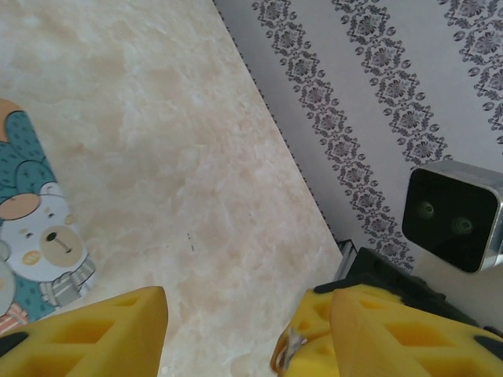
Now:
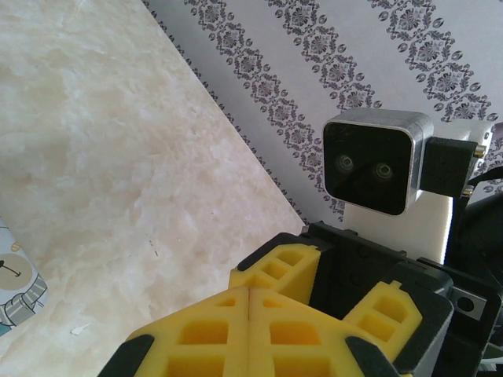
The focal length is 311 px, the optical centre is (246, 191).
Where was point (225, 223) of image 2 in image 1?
[261, 227]
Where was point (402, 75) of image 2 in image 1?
[467, 100]
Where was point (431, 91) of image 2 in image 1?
[497, 122]
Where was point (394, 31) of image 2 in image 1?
[467, 53]
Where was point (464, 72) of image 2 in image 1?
out of view
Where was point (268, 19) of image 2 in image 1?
[332, 23]
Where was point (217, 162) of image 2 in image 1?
[259, 162]
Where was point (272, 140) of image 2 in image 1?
[313, 149]
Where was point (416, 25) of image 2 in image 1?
[493, 50]
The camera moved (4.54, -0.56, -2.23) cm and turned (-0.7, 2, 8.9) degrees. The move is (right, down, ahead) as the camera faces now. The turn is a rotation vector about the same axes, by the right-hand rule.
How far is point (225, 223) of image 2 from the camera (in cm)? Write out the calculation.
Same point in image 1: (261, 227)
Lens distortion: small
Corrected for the turn = (261, 227) rotated by (0.7, -2, -8.9) degrees = (255, 221)
Disparity in x = 255 − 225 = 30 px
Pixels from centre = 255 − 246 = 9 px
Depth = (focal length × move right − pixels from centre × move ahead) ÷ disparity = (311 × 4.54 − 9 × (-2.23)) ÷ 30 = (1411.94 − (-20.07)) ÷ 30 = 1432.01 ÷ 30 = 47.7 cm
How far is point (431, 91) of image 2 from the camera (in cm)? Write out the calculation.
Same point in image 1: (497, 122)
Lens distortion: small
Corrected for the turn = (497, 122) rotated by (0.7, -2, -8.9) degrees = (467, 84)
Disparity in x = 467 − 431 = 36 px
Pixels from centre = 467 − 246 = 221 px
Depth = (focal length × move right − pixels from centre × move ahead) ÷ disparity = (311 × 4.54 − 221 × (-2.23)) ÷ 36 = (1411.94 − (-492.83)) ÷ 36 = 1904.77 ÷ 36 = 52.9 cm
